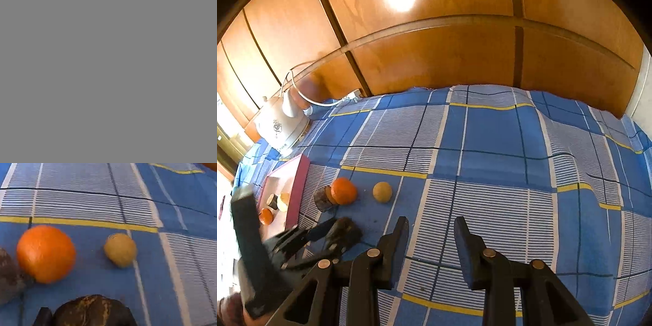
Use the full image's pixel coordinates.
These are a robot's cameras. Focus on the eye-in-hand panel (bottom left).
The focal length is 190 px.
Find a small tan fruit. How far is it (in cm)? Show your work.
Position in the image: (120, 250)
Opposite edges: (107, 237), (133, 261)
Size in pixels = √((133 − 107)² + (261 − 237)²) = 35 px
Real size ≈ 2.9 cm
Distance from the camera = focal length × real size ÷ size in pixels = 190 × 2.9 ÷ 35 = 15.7 cm
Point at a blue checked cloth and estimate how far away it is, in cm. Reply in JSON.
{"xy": [178, 294], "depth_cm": 15.7}
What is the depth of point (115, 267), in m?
0.162
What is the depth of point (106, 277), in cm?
15.5
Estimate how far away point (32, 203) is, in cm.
18.4
